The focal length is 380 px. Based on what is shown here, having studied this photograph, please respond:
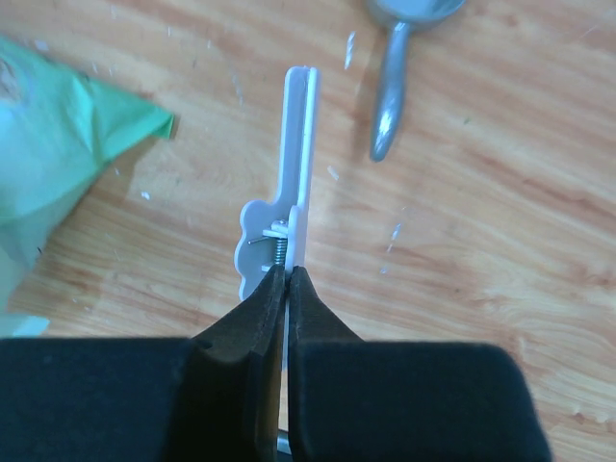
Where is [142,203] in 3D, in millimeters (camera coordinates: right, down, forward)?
(-119, -18, 273)

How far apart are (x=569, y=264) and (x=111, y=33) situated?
1.317ft

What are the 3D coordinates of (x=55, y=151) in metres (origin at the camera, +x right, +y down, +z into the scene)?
(-0.145, -0.045, 0.216)

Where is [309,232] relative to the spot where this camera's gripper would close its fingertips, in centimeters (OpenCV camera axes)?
(1.0, -1.7, 13.8)

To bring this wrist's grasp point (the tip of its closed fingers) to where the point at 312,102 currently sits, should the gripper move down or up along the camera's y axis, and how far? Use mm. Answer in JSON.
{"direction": "up", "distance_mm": 67}

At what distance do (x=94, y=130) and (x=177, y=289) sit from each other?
0.400 feet

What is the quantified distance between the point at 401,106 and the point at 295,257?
150mm

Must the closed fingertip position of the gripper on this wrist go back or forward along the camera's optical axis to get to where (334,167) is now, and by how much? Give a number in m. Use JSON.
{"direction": "forward", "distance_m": 0.137}

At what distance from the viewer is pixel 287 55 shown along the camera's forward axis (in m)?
0.278

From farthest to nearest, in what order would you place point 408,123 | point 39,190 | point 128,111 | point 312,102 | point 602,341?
point 602,341
point 408,123
point 128,111
point 39,190
point 312,102

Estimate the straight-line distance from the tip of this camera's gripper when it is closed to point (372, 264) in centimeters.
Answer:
15.6

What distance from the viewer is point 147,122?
25.6 cm

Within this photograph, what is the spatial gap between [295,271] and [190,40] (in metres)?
0.218

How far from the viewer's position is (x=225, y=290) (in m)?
0.282

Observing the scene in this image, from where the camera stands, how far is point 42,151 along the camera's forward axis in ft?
0.705

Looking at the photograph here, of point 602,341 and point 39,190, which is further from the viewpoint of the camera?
point 602,341

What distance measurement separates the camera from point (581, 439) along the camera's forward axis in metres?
0.321

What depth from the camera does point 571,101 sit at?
30.4cm

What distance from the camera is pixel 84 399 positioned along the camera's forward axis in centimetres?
3.1

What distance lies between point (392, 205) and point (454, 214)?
52 millimetres

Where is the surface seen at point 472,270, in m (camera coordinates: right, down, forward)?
(0.135, 0.034, 0.302)

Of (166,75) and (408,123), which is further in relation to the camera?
(408,123)

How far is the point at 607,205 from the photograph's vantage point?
31.2 centimetres

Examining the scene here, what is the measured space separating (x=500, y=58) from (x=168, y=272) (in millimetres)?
308

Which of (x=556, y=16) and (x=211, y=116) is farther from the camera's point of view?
(x=556, y=16)

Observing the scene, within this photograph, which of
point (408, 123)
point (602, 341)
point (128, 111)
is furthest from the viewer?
point (602, 341)

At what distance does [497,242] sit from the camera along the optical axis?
30.3cm
